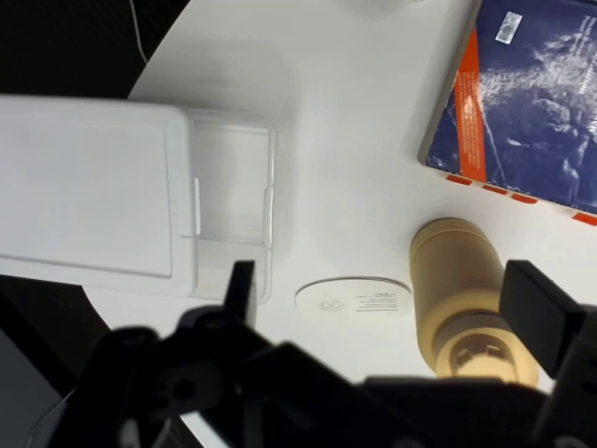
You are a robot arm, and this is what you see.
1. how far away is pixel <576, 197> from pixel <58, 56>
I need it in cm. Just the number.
141.1
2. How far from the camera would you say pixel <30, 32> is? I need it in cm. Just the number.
134.7
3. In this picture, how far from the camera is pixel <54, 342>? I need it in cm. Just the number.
172.7
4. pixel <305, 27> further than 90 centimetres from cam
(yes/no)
no
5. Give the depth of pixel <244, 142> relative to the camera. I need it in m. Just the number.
0.431
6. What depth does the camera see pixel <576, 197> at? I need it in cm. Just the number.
48.8
